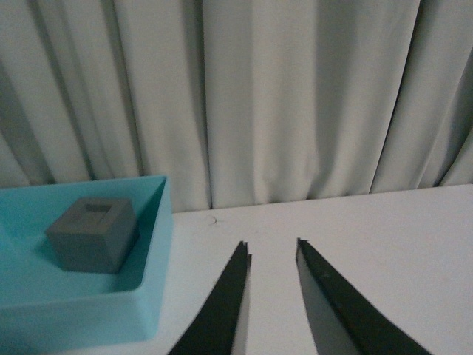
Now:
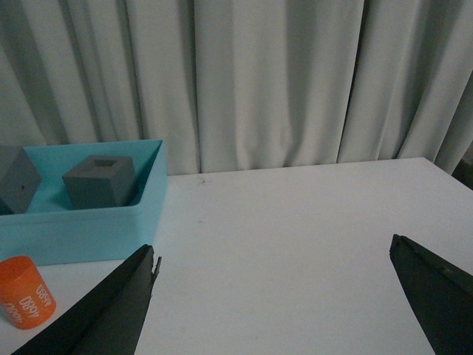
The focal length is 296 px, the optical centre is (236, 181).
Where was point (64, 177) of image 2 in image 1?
[47, 232]
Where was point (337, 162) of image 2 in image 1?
[370, 192]
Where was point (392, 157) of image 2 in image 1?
[434, 184]
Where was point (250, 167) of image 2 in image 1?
[269, 201]
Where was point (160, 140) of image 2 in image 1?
[164, 177]
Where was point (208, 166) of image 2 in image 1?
[220, 200]
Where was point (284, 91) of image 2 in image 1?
[312, 114]
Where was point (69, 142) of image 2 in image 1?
[55, 180]
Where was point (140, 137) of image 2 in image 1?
[140, 172]
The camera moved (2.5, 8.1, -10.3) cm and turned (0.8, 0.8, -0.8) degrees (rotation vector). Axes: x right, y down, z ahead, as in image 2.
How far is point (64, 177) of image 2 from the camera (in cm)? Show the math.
In image 1: (47, 232)
Lens distortion: small
Without the rotation = (47, 232) rotated by (-0.8, -0.8, 0.8) degrees = (40, 234)
Parallax in y = 234 - 177 = 57 px
Pixels from centre = 234 - 181 = 53 px
Depth = (focal length * move down - pixels from centre * move ahead) / parallax = (296 * 8.1 - 53 * (-10.3)) / 57 = (2397.6 - (-545.9)) / 57 = 2943.5 / 57 = 51.6 cm
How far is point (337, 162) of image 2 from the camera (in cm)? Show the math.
In image 1: (370, 192)
Lens distortion: small
Without the rotation = (370, 192) rotated by (-0.8, -0.8, 0.8) degrees = (365, 198)
Parallax in y = 198 - 162 = 36 px
Pixels from centre = 198 - 181 = 17 px
Depth = (focal length * move down - pixels from centre * move ahead) / parallax = (296 * 8.1 - 17 * (-10.3)) / 36 = (2397.6 - (-175.1)) / 36 = 2572.7 / 36 = 71.5 cm
